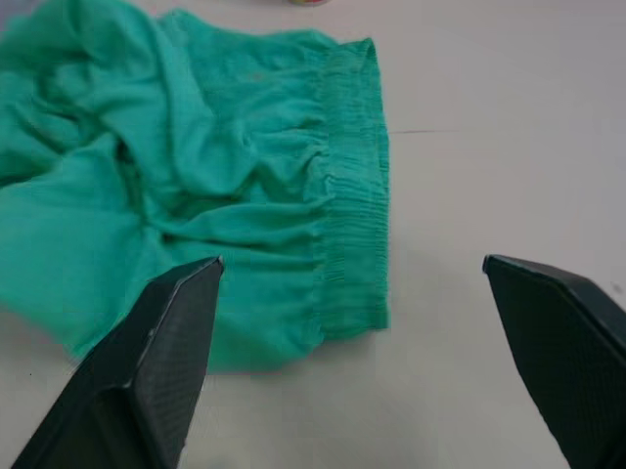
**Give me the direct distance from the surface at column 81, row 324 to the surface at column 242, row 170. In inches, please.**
3 inches.

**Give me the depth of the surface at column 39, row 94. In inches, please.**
8 inches.

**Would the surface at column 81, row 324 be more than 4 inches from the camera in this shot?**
Yep.

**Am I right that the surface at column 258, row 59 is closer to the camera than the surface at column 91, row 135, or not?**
Nope.

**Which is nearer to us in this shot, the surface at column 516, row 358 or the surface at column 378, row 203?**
The surface at column 516, row 358.

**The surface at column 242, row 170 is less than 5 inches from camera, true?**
Nope.

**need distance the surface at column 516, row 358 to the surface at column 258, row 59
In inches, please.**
9 inches.

